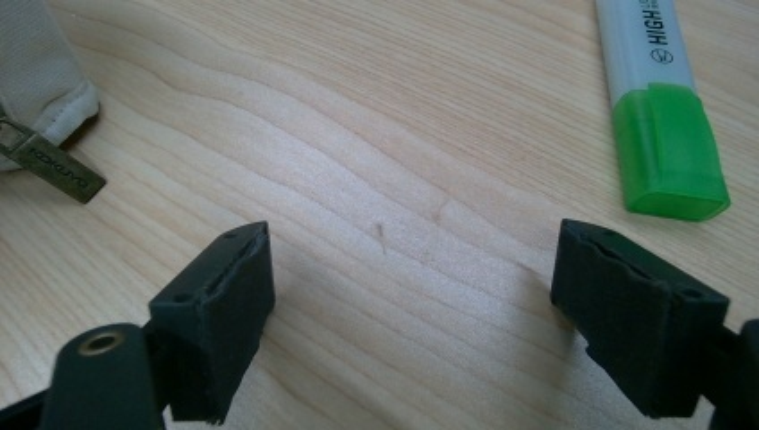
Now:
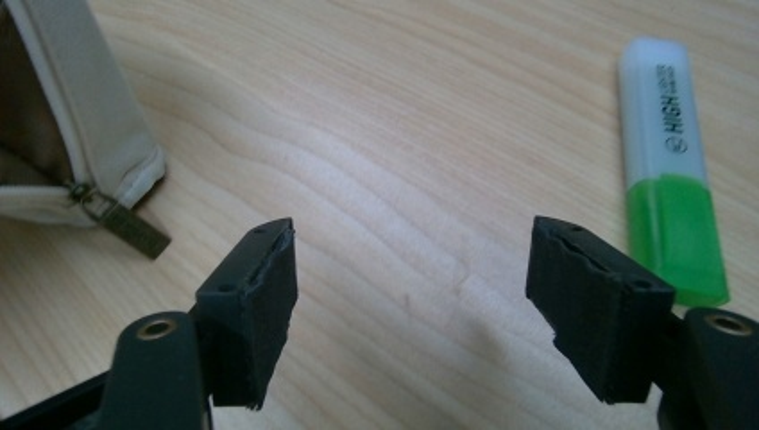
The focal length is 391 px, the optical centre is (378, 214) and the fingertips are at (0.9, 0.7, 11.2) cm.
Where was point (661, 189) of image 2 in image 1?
[650, 99]
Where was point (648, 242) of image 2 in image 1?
[640, 152]
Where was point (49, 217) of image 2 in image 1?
out of view
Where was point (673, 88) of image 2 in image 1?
[655, 3]
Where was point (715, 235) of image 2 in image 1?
[711, 141]
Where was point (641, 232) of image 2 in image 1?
[632, 143]
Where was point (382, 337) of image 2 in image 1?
[352, 270]
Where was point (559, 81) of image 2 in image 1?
[534, 9]
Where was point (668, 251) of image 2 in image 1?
[662, 159]
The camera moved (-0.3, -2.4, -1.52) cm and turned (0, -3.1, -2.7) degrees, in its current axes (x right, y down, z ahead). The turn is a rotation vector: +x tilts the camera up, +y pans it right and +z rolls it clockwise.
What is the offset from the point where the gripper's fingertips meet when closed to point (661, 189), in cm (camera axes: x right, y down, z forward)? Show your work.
Match in image 1: (650, 99)
Lens distortion: small
With the camera's turn undone = (650, 99) rotated by (0, 3.1, 2.7) degrees = (688, 108)
Shift in y = 108 - 189 = -81 px
Pixels from centre = 108 - 214 = -106 px
Depth = (focal length * move down - pixels from centre * move ahead) / shift = (391 * (-2.4) - (-106) * (-1.52)) / (-81) = (-938.4 - 161.12) / (-81) = -1099.52 / (-81) = 13.6 cm
Right of the camera ≈ 10.0 cm
Down from the camera ≈ -0.9 cm
From the fingertips = (right, down, depth) - fingertips = (10.0, -0.9, 13.6) - (0.9, 0.7, 11.2) = (9.1, -1.6, 2.4) cm
Between the fingers? no
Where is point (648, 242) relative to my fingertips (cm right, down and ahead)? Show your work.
Match in image 1: (640, 152)
Lens distortion: small
With the camera's turn undone = (640, 152) rotated by (0, 3.1, 2.7) degrees = (675, 163)
Shift in y = 163 - 242 = -79 px
Pixels from centre = 163 - 214 = -51 px
Depth = (focal length * move down - pixels from centre * move ahead) / shift = (391 * (-2.4) - (-51) * (-1.52)) / (-79) = (-938.4 - 77.52) / (-79) = -1015.92 / (-79) = 12.9 cm
Right of the camera = (x - centre x) * depth / focal length = (648 - 378) * 12.9 / 391 = 8.9 cm
Down from the camera = (y - centre y) * depth / focal length = (242 - 214) * 12.9 / 391 = 0.9 cm
From the fingertips = (right, down, depth) - fingertips = (8.9, 0.9, 12.9) - (0.9, 0.7, 11.2) = (8.0, 0.2, 1.7) cm
Between the fingers? no
